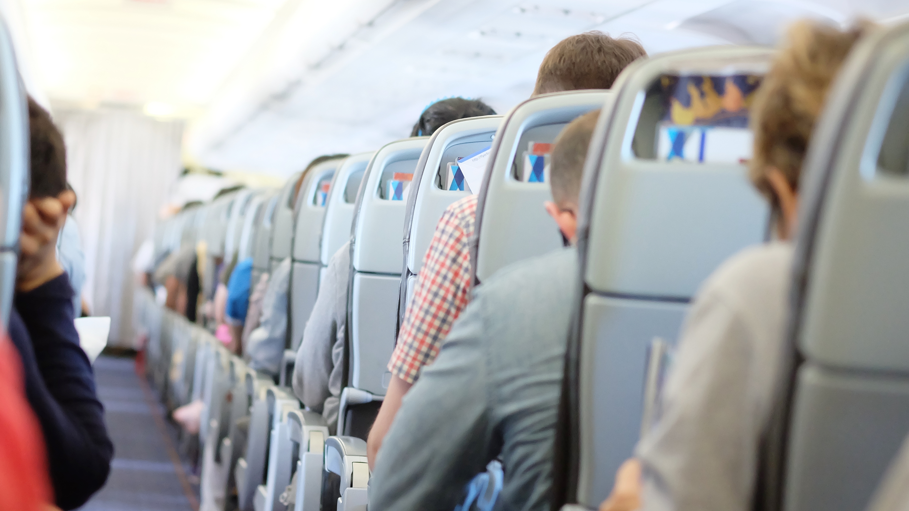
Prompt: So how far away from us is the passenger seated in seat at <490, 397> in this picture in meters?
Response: 2.51 meters from the camera.

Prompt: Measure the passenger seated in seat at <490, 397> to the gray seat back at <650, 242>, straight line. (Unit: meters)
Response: Close to 0.43 meters.

